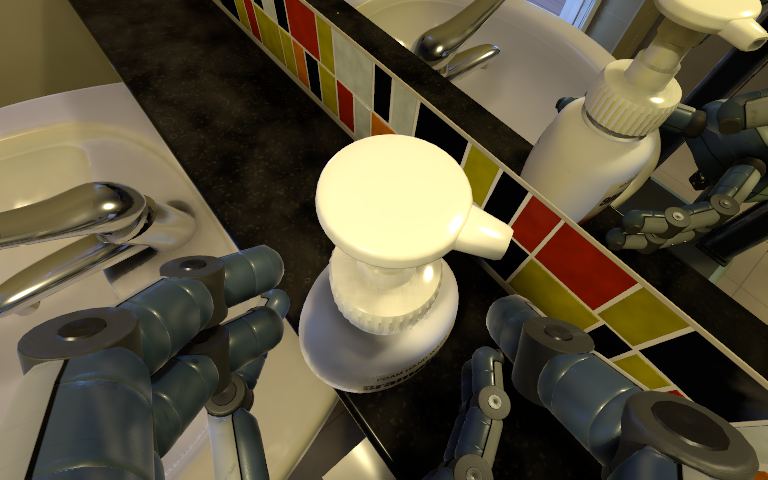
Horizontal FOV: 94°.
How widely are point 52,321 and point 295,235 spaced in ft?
0.760

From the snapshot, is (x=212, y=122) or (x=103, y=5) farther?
(x=103, y=5)

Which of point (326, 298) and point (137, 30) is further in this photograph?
point (137, 30)

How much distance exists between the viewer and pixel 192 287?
90 millimetres

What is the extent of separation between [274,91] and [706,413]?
411mm

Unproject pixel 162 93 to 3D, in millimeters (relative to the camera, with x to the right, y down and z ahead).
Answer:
(-231, -153, 376)

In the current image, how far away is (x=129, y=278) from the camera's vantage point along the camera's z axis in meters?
0.420

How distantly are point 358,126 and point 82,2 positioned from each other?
416 millimetres

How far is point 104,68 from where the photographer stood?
63.5cm

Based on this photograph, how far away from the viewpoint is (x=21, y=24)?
0.532 meters

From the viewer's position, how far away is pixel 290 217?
1.010 ft

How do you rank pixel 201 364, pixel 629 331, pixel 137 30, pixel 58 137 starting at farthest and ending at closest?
pixel 58 137 → pixel 137 30 → pixel 629 331 → pixel 201 364

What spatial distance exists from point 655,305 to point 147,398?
218 mm

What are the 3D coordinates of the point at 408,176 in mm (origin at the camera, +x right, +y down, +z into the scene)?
(8, -19, 110)

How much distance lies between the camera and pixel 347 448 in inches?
42.85

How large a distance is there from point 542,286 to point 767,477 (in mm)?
142

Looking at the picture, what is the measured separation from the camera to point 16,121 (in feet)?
1.664

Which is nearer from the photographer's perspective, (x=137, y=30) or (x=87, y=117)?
(x=137, y=30)

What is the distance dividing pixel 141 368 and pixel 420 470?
207 mm

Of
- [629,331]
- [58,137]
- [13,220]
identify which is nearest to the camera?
[629,331]

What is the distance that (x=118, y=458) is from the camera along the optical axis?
0.149ft

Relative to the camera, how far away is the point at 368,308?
142mm

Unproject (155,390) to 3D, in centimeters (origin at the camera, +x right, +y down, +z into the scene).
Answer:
(-5.4, 3.6, 8.6)
